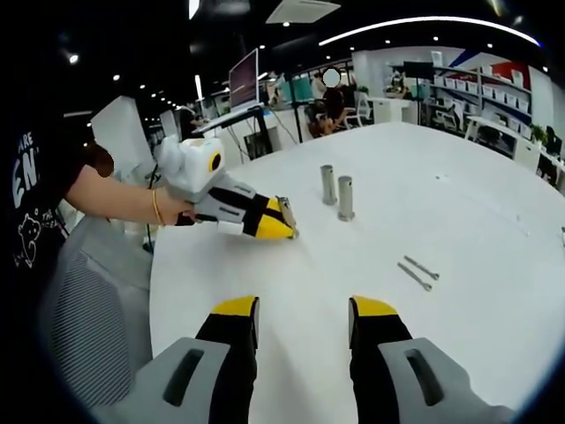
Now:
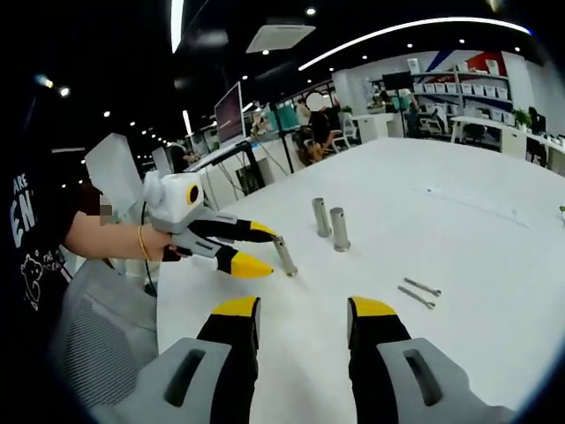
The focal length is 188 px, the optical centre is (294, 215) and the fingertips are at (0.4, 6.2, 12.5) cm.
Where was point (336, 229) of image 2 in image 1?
[342, 197]
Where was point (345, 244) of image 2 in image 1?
[349, 213]
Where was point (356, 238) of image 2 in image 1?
[359, 210]
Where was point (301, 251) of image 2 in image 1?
[305, 214]
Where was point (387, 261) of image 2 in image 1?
[390, 236]
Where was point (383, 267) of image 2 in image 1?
[385, 242]
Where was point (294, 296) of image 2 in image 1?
[294, 260]
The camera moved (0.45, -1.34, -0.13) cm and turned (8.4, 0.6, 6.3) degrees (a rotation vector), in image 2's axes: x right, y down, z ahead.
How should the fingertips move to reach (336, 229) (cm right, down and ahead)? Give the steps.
In image 1: (342, 197)
Lens distortion: small
Without the rotation = (342, 197) rotated by (-8.4, -0.6, -6.3) degrees = (339, 220)
Parallax in y = 220 - 229 = -9 px, too small to triangulate
Depth ≈ 25.7 cm
Right of the camera = (x - centre x) · depth / focal length = (336 - 294) · 25.7 / 188 = 5.7 cm
Down from the camera = (y - centre y) · depth / focal length = (229 - 215) · 25.7 / 188 = 1.9 cm
From the fingertips = (right, down, depth) - fingertips = (5.7, 1.9, 25.7) - (0.4, 6.2, 12.5) = (5.3, -4.3, 13.2) cm
If I closed now, would that point be between the fingertips? no
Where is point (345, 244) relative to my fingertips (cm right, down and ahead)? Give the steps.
In image 1: (349, 213)
Lens distortion: small
Without the rotation = (349, 213) rotated by (-8.4, -0.6, -6.3) degrees = (348, 235)
Parallax in y = 235 - 244 = -9 px, too small to triangulate
Depth ≈ 26.5 cm
Right of the camera ≈ 7.5 cm
Down from the camera ≈ 4.2 cm
From the fingertips = (right, down, depth) - fingertips = (7.5, 4.2, 26.5) - (0.4, 6.2, 12.5) = (7.1, -2.0, 14.0) cm
If I closed now, would that point be between the fingertips? no
